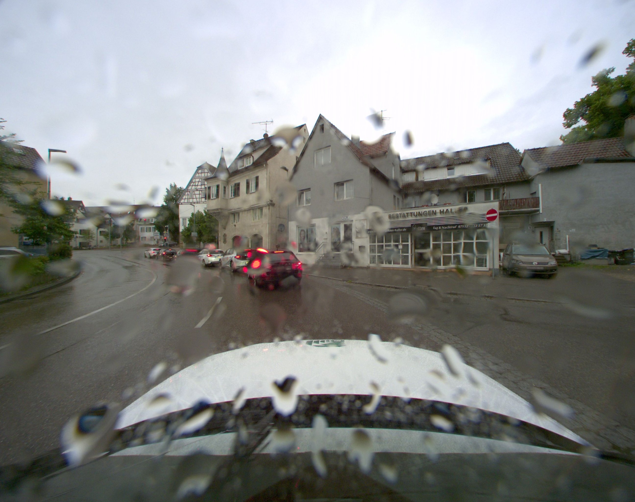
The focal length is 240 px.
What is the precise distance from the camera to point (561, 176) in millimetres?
18085

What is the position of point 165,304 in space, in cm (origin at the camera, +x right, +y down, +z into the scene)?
(-453, 157, 687)

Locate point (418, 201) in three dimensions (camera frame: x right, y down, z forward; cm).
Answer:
(972, -472, 2389)

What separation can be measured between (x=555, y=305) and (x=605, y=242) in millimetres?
17697

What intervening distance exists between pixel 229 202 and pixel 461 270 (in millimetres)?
23189

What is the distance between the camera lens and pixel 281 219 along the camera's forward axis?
77.8 feet

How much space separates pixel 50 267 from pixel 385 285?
52.3 feet

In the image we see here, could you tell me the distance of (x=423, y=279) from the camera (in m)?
10.4

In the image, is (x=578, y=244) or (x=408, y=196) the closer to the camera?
(x=578, y=244)

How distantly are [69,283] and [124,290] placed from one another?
5.40 meters

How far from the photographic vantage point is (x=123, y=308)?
20.9 feet

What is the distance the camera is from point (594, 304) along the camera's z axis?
6695mm

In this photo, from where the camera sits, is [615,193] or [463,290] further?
[615,193]

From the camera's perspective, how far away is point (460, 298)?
7.15 m

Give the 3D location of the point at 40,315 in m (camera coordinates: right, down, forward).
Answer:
(-7.28, 1.68, 6.14)

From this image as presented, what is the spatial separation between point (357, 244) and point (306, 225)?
5064 mm

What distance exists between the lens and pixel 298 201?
20404mm

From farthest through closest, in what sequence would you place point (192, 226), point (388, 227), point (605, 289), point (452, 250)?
point (192, 226) → point (388, 227) → point (452, 250) → point (605, 289)

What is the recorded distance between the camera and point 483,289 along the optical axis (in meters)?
8.16

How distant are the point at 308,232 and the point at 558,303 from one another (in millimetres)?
15445

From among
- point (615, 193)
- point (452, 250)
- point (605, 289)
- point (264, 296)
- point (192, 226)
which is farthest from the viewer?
point (192, 226)

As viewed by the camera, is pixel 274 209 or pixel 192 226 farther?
pixel 192 226

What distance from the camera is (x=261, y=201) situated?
2278 cm
